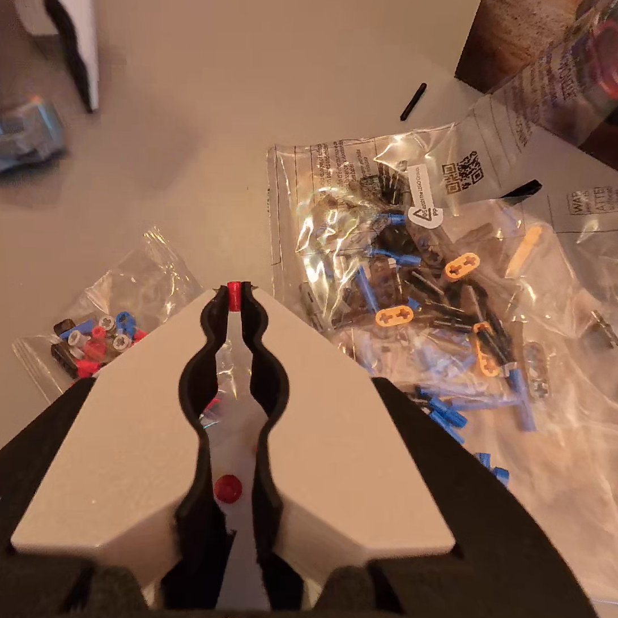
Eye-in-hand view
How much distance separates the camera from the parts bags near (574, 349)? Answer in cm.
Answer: 19.9 cm
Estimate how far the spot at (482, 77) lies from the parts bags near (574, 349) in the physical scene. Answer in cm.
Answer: 14.0 cm
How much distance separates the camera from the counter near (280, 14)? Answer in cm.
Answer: 27.9 cm
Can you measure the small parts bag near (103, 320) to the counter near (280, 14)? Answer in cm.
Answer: 20.9 cm
